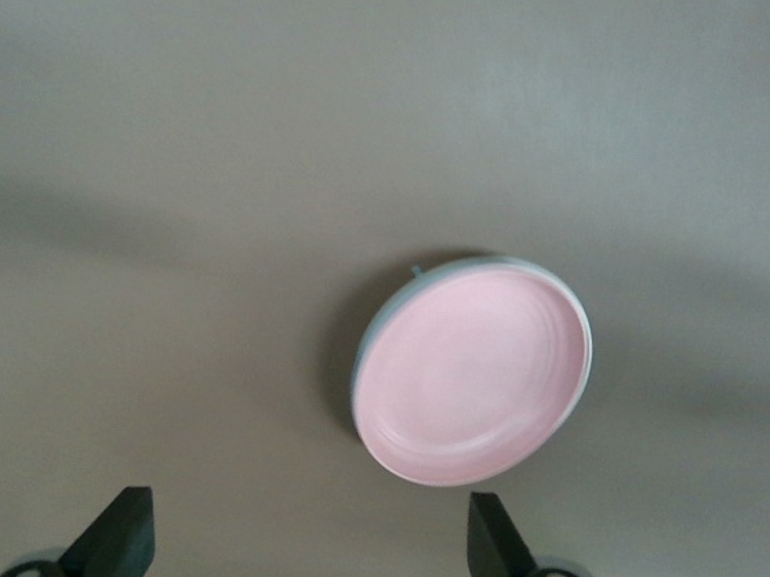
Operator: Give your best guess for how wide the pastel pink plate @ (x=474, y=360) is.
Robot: 19.7 centimetres
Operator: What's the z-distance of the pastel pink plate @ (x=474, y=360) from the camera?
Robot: 43.2 centimetres
